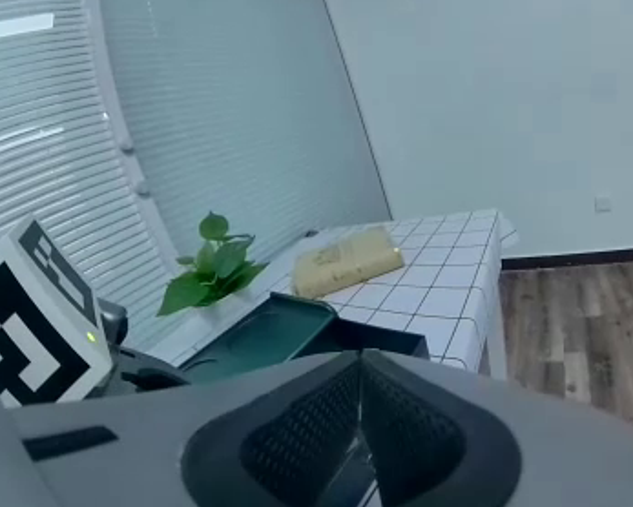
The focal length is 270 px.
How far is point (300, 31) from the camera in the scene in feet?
3.290

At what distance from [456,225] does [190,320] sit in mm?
702

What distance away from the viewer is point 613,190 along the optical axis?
3.074 ft

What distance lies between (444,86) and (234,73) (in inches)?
39.31

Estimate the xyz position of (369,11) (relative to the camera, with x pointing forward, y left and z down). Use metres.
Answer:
(1.082, -0.234, -1.239)

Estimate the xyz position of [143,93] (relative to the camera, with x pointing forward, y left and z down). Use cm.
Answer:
(60.4, 46.8, -39.7)

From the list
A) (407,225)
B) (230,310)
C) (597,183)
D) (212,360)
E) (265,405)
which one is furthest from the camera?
(597,183)

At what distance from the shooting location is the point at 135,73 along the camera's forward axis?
58.1 centimetres

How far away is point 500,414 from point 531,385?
123.8cm

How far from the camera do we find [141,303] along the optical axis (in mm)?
632

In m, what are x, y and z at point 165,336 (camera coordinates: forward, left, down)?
(0.660, 0.379, 0.211)

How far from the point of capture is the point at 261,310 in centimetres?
42.8

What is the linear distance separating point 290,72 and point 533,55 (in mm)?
1158

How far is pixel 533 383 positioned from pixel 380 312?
3.212ft

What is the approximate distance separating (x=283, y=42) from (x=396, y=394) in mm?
1248

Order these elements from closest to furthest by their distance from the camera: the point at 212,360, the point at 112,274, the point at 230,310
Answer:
the point at 212,360 < the point at 230,310 < the point at 112,274

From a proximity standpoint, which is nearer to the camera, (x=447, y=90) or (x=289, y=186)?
(x=289, y=186)

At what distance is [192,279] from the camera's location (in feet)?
1.430

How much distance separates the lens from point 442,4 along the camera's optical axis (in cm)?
92.0

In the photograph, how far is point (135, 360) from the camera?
17.3cm

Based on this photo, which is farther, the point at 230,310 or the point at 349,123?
the point at 349,123

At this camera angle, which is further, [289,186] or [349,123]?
[349,123]

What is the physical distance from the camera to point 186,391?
0.077 metres
